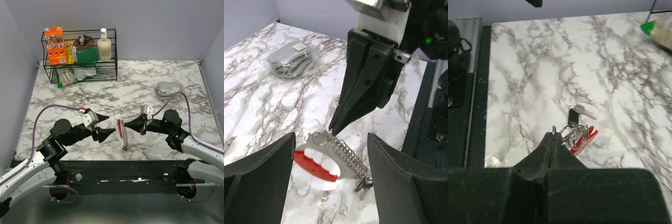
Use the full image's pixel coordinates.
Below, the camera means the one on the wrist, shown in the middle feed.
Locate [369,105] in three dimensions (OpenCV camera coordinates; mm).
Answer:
(49, -10, 264)

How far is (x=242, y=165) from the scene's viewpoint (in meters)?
0.082

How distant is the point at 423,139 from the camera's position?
44.9 centimetres

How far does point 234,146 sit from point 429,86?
0.586 meters

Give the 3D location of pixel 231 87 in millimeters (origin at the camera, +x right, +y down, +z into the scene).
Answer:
(-321, -74, 564)

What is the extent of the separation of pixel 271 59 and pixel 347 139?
1.166 ft

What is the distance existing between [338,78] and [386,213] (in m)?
0.530

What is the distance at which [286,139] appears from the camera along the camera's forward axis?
12.7cm

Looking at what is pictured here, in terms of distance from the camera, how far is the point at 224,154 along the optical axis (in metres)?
0.419

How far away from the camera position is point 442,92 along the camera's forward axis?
53.0 centimetres

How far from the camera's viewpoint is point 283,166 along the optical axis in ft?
0.391

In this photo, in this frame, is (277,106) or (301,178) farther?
(277,106)

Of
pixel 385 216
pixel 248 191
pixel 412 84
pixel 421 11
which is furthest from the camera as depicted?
pixel 412 84

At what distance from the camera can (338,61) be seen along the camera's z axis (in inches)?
26.09

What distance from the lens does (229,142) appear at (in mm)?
438

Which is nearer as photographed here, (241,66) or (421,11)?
(421,11)

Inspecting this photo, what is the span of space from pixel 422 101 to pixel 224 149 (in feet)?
1.791
